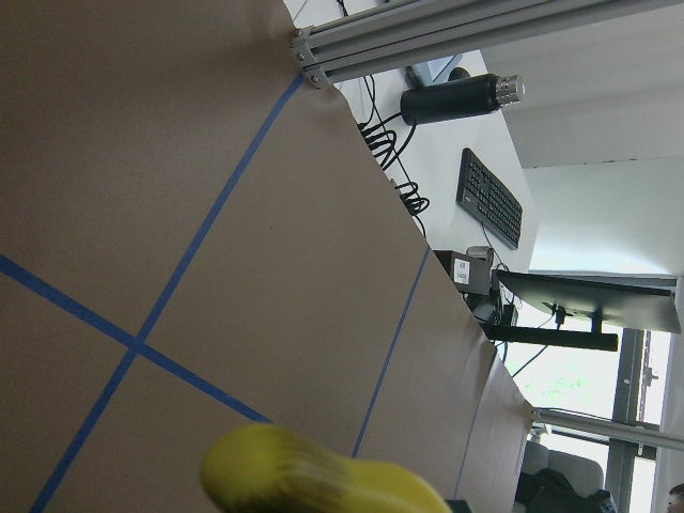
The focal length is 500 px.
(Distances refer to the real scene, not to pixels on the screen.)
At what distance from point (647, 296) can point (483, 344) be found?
1.092 ft

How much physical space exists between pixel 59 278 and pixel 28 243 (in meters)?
0.035

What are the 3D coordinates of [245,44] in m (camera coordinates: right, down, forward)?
(-0.103, -0.228, 0.526)

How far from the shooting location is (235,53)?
518 mm

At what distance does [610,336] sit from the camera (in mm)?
1154

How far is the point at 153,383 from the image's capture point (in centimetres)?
45.2

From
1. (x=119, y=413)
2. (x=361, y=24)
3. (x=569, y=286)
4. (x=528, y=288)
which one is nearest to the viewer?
(x=119, y=413)

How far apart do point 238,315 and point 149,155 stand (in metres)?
0.188

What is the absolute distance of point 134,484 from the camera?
439 mm

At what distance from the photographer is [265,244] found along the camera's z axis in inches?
22.06

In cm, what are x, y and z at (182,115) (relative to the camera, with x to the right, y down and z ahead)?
(-15.1, -13.5, 46.9)

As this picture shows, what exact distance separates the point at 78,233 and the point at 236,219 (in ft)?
0.542

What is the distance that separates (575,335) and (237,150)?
99.2 cm

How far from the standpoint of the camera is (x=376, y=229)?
742 mm

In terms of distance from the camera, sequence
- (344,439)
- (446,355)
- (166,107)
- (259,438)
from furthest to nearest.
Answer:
(446,355) > (344,439) > (166,107) > (259,438)

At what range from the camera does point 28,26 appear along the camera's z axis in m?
0.362

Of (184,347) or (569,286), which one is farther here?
(569,286)

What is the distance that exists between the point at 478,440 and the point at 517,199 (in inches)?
32.56

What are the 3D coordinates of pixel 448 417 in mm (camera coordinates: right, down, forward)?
(206, 308, 962)

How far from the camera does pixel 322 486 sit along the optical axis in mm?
146

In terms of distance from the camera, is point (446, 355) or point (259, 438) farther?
point (446, 355)

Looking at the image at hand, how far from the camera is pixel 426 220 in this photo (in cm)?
108.5

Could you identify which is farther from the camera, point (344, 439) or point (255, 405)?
point (344, 439)
